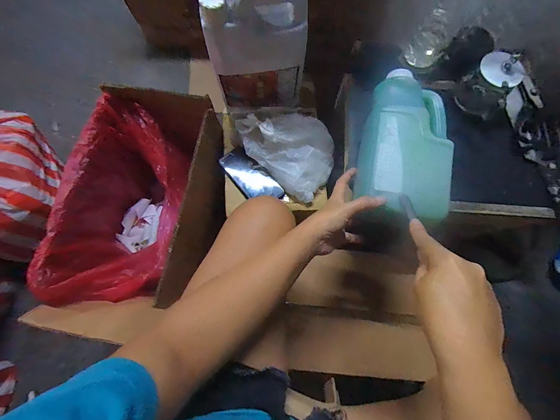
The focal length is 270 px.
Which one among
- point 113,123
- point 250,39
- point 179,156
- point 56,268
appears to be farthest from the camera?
point 179,156

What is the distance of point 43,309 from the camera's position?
0.51 meters

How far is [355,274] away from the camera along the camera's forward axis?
2.000 ft

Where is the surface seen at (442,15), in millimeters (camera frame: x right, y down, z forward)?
(293, -350, 481)

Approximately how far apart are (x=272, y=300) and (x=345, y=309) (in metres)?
0.34

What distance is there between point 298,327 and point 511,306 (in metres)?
0.95

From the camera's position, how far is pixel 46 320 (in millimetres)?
517

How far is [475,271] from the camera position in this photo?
24.9 centimetres

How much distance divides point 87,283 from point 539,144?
0.91 m

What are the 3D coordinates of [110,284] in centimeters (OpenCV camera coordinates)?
(-36.8, 16.2, 58.1)

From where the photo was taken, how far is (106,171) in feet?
2.00

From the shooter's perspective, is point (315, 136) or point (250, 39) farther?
point (315, 136)

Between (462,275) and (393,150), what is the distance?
0.637 feet

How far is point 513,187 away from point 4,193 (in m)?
1.14

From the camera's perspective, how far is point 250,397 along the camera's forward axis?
0.32m

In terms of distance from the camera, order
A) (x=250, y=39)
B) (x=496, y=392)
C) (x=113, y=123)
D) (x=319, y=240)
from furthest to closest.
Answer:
(x=113, y=123) > (x=250, y=39) > (x=319, y=240) > (x=496, y=392)

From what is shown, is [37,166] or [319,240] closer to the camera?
[319,240]

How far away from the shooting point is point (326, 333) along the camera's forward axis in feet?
1.96

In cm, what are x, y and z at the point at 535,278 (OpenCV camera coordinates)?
(91.7, 24.6, 96.0)

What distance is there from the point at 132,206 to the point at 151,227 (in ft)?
0.31

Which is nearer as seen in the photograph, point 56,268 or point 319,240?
point 319,240

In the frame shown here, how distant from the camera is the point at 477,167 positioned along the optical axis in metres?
0.51

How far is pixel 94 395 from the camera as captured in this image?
189mm
